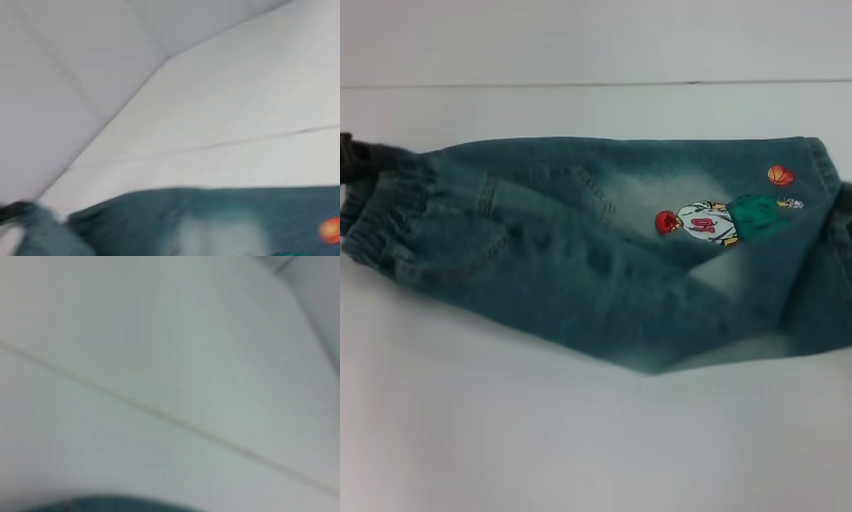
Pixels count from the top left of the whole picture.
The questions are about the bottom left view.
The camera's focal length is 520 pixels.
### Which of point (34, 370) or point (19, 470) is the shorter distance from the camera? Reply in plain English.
Point (19, 470) is closest.

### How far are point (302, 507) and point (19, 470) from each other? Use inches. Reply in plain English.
Estimated: 14.3 inches.

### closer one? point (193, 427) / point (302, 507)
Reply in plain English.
Point (193, 427) is nearer the lens.

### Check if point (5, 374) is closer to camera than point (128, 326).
Yes

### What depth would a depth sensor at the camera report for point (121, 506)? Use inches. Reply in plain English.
Looks like 12.7 inches.

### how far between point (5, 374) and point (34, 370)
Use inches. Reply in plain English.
1.1 inches or so.

